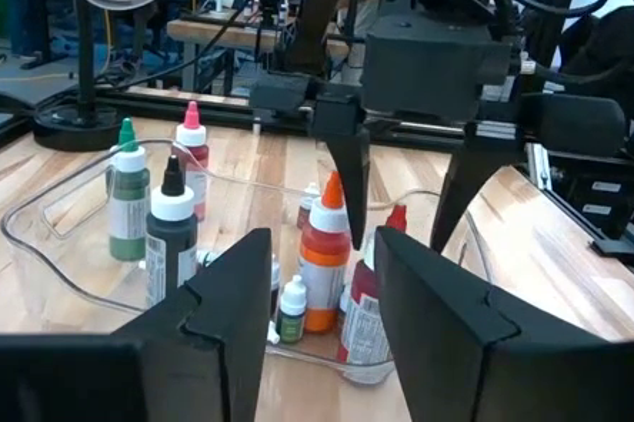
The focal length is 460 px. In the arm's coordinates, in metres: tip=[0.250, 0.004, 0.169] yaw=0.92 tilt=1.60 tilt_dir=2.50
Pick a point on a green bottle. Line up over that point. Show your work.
Green bottle: at (130, 177)
Going straight down, the gripper lands: below the picture
Gap right in the picture: about -0.125 m
Gap up in the picture: about 0.247 m
Picture right, in the arm's axes = (cos(yaw), sin(yaw)) = (cos(0.92), sin(0.92)) = (0.606, 0.796)
Picture up, in the arm's axes = (-sin(yaw), cos(yaw)) = (-0.796, 0.606)
Move = gap right * picture right + gap up * picture up = -0.125 * (0.606, 0.796) + 0.247 * (-0.796, 0.606) = (-0.272, 0.050) m
New position = tip + move = (0.250, 0.004) + (-0.272, 0.050) = (-0.022, 0.054) m
Distance to move = sqrt((-0.272)^2 + 0.050^2) = 0.277 m
Already lined up (within 0.02 m)? 0.277 >= 0.02, so no
